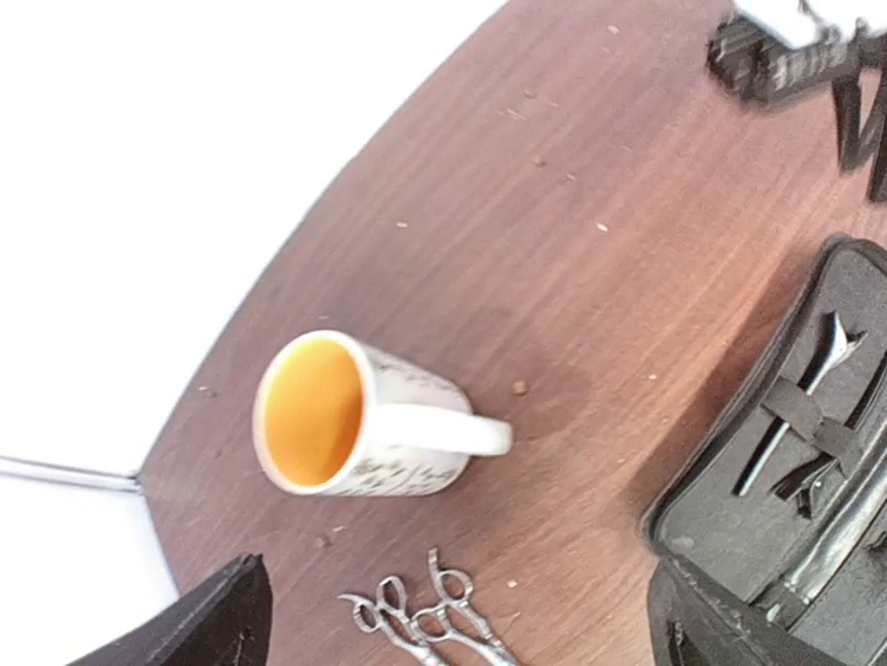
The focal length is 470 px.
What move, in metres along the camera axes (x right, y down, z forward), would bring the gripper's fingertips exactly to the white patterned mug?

[-0.080, 0.010, 0.179]

